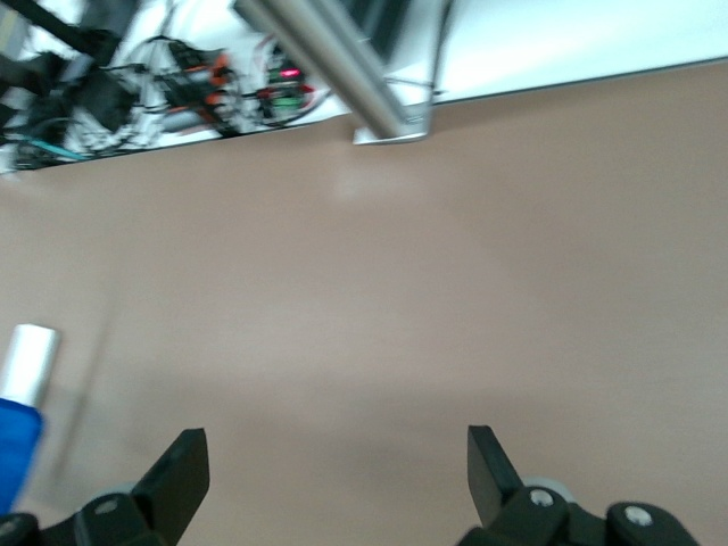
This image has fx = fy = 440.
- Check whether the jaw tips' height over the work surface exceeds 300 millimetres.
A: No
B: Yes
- A: No
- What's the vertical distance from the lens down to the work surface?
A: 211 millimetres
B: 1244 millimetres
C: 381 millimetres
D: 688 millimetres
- C: 381 millimetres
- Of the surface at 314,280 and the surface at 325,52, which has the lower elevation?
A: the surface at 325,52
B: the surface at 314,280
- B: the surface at 314,280
